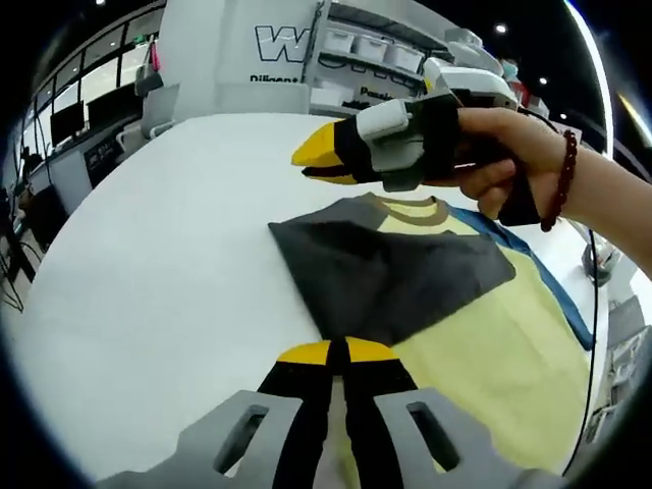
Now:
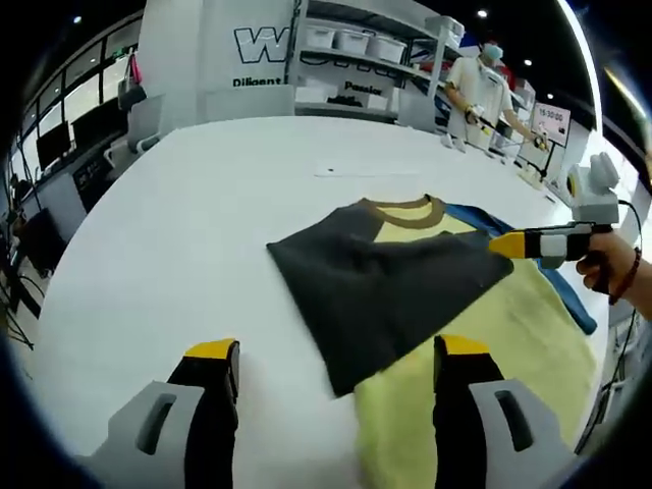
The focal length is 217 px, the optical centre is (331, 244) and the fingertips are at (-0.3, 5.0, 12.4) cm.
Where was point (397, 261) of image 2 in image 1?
[399, 252]
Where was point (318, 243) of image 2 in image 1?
[320, 228]
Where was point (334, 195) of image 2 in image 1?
[340, 187]
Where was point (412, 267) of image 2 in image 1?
[413, 259]
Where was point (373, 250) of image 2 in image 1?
[375, 239]
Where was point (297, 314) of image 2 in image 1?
[293, 292]
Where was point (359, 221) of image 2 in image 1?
[363, 212]
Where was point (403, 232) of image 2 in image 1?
[407, 227]
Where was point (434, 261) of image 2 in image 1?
[436, 257]
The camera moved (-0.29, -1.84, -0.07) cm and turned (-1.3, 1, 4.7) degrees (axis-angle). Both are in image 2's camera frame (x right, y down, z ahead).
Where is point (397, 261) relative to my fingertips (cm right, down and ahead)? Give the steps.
Same point in image 1: (399, 252)
Lens distortion: small
With the camera's turn undone = (399, 252) rotated by (1.3, -1, -4.7) degrees = (395, 242)
Disparity in y = 242 - 261 = -19 px
Pixels from centre = 242 - 244 = -2 px
Depth = (focal length · move down - pixels from centre · move ahead) / disparity = (217 · (-1.84) - (-2) · (-0.07)) / (-19) = (-399.28 - 0.14) / (-19) = -399.42 / (-19) = 21.0 cm
Right of the camera ≈ 6.7 cm
Down from the camera ≈ 1.7 cm
From the fingertips = (right, down, depth) - fingertips = (6.7, 1.7, 21.0) - (-0.3, 5.0, 12.4) = (7.0, -3.3, 8.6) cm
Between the fingers? no
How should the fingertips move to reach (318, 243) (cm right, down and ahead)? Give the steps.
Same point in image 1: (320, 228)
Lens distortion: small
With the camera's turn undone = (320, 228) rotated by (1.3, -1, -4.7) degrees = (315, 224)
Disparity in y = 224 - 243 = -19 px
Pixels from centre = 224 - 244 = -20 px
Depth = (focal length · move down - pixels from centre · move ahead) / disparity = (217 · (-1.84) - (-20) · (-0.07)) / (-19) = (-399.28 - 1.4) / (-19) = -400.68 / (-19) = 21.1 cm
Right of the camera = (x - centre x) · depth / focal length = (318 - 331) · 21.1 / 217 = -1.3 cm
Down from the camera = (y - centre y) · depth / focal length = (243 - 244) · 21.1 / 217 = -0.1 cm
From the fingertips = (right, down, depth) - fingertips = (-1.3, -0.1, 21.1) - (-0.3, 5.0, 12.4) = (-1.0, -5.1, 8.7) cm
Between the fingers? no
